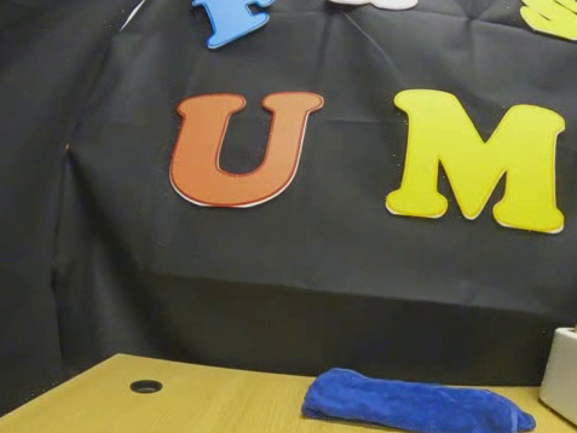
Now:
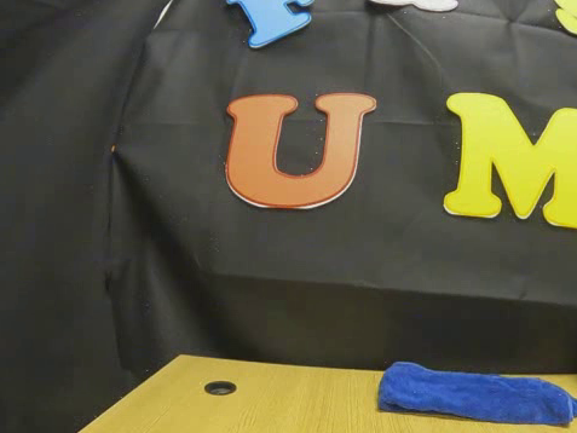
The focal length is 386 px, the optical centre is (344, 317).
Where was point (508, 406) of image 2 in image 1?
[443, 417]
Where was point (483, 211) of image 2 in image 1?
[428, 210]
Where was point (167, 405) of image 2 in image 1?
[88, 402]
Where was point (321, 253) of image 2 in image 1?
[257, 253]
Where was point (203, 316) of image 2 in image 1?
[143, 314]
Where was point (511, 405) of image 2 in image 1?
[447, 417]
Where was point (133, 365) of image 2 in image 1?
[73, 361]
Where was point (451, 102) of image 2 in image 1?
[399, 99]
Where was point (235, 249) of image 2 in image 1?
[174, 248]
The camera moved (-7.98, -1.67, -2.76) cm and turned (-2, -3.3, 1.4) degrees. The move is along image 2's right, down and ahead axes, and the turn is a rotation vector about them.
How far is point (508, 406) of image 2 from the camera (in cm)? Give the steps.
In image 1: (443, 417)
Lens distortion: too large to triangulate
Estimated depth ≈ 55.2 cm
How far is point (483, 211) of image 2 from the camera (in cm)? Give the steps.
In image 1: (428, 210)
Lens distortion: too large to triangulate
Estimated depth ≈ 67.6 cm
